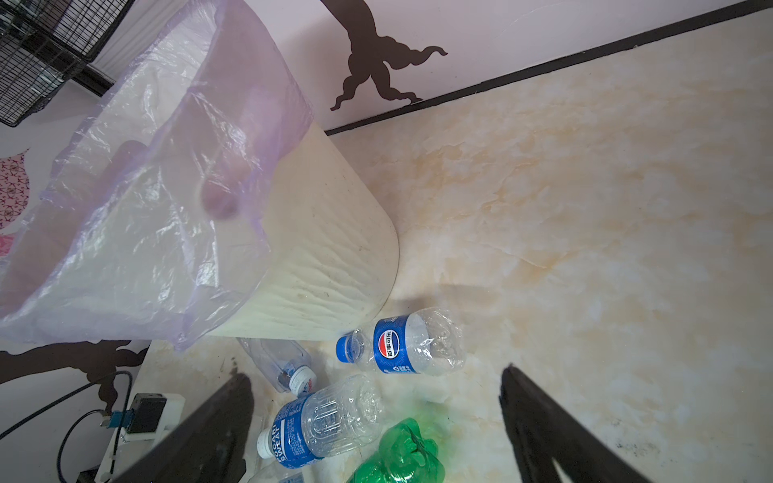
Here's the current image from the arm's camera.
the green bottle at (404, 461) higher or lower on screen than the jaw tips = lower
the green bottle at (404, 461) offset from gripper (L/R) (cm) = 3 right
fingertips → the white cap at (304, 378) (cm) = 30
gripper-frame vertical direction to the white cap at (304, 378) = down
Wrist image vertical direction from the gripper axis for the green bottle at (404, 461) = down
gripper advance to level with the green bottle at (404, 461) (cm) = 7
